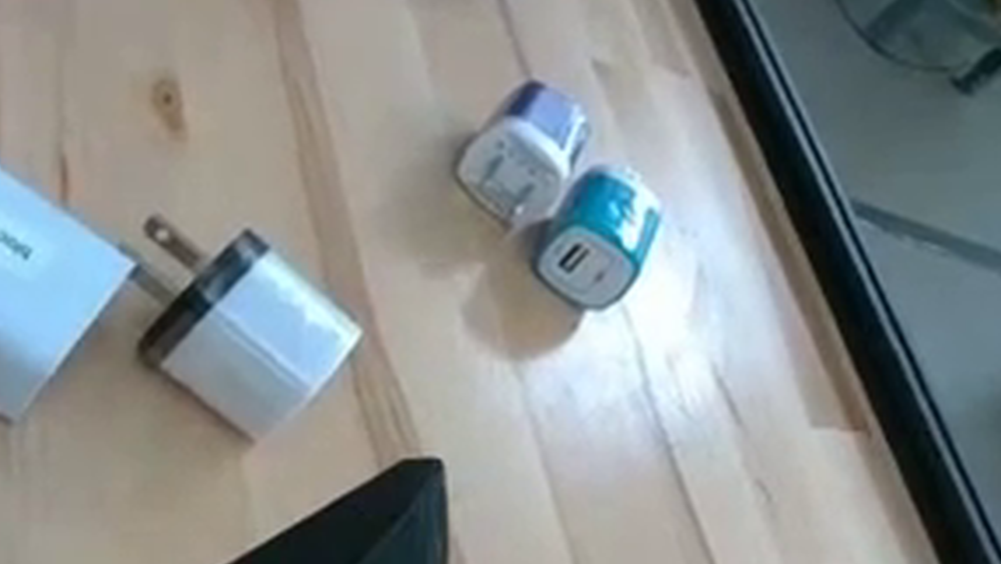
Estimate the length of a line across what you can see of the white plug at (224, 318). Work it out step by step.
Physical size: about 3.3 cm
Edge pixels: (179, 380), (272, 254)
Size in pixels = sqrt((272 - 179)^2 + (380 - 254)^2) = 157 px
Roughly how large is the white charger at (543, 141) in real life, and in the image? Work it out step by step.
Physical size: about 4.4 cm
Edge pixels: (483, 206), (576, 106)
Size in pixels = sqrt((576 - 483)^2 + (206 - 106)^2) = 137 px
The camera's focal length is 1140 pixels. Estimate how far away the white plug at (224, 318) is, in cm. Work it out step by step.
Distance = focal length * physical size / size in pixels = 1140 * 3.3 / 157 = 24.0 cm
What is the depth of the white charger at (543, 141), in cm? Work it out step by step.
Distance = focal length * physical size / size in pixels = 1140 * 4.4 / 137 = 36.6 cm
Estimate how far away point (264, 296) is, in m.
0.241
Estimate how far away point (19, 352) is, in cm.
20.6
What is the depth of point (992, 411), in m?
2.656
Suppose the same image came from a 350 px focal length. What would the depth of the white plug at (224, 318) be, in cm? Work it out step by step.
Distance = focal length * physical size / size in pixels = 350 * 3.3 / 157 = 7.4 cm
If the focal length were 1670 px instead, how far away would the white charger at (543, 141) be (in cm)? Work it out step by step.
Distance = focal length * physical size / size in pixels = 1670 * 4.4 / 137 = 53.6 cm
